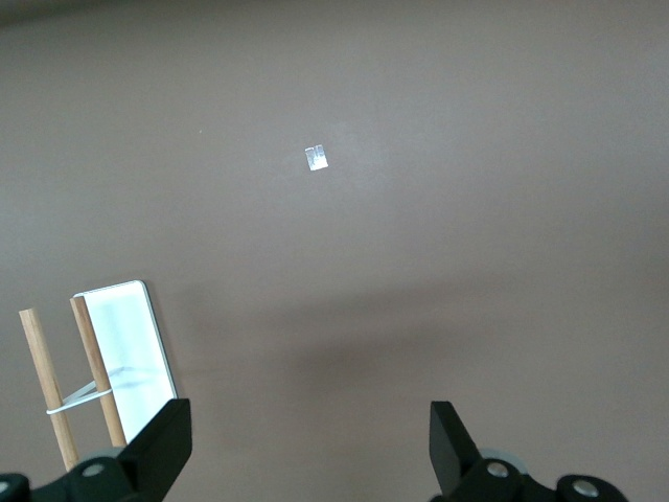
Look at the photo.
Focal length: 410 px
From where this photo was taken, how far away is the point at (347, 33)?
52.4 cm
How far does the point at (216, 375) sit from the point at (604, 356)?
54.7 cm
Distance of the point at (96, 130) from the lens?
55.0 cm
camera to the point at (604, 356) distance pls
55.8 cm
what depth is the point at (490, 429) at
57.5 cm
Find the depth of the point at (641, 290).
54.6 cm
